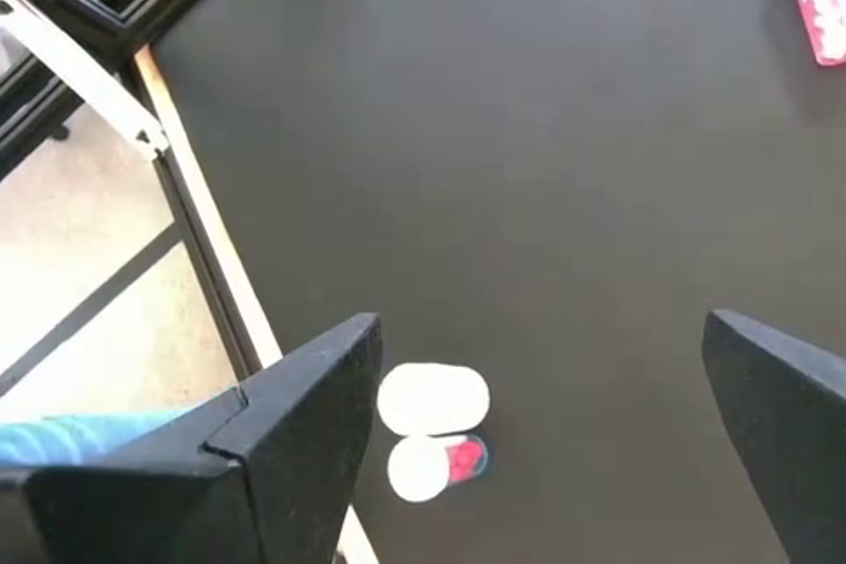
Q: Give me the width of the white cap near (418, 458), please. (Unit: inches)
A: about 1.1 inches
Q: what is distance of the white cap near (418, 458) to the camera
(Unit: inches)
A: about 9.7 inches
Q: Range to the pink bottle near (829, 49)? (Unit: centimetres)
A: about 27.3 centimetres
